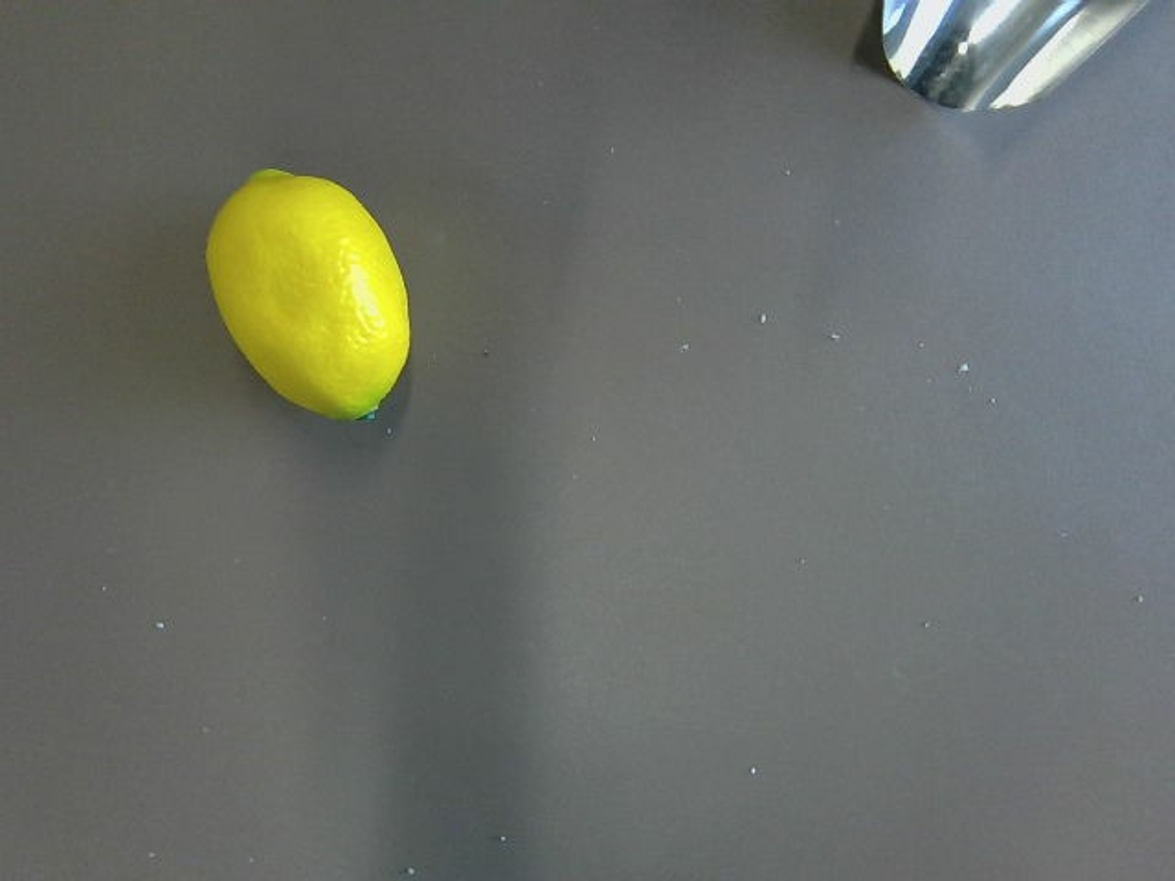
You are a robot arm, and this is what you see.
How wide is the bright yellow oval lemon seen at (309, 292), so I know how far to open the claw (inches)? It's about 2.5 in across.
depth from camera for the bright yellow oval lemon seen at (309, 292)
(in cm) Close to 28.3 cm.
